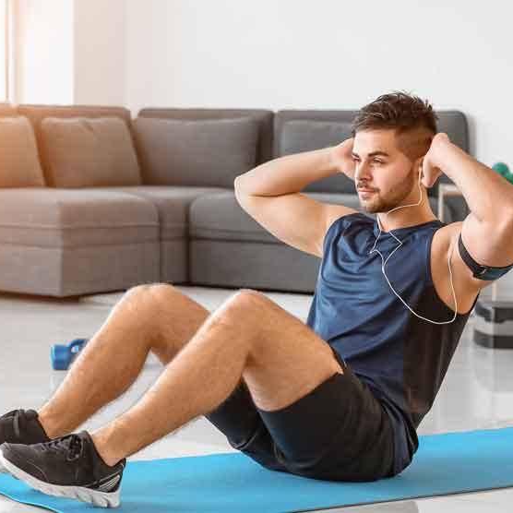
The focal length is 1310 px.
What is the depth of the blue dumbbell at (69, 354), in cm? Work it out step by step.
Edge pixels: (77, 338), (54, 370)
Actual size ≈ 13.4 cm
Apparent size = √((77 − 54)² + (370 − 338)²) = 39 px
Distance from the camera = focal length × actual size ÷ apparent size = 1310 × 13.4 ÷ 39 = 450.1 cm
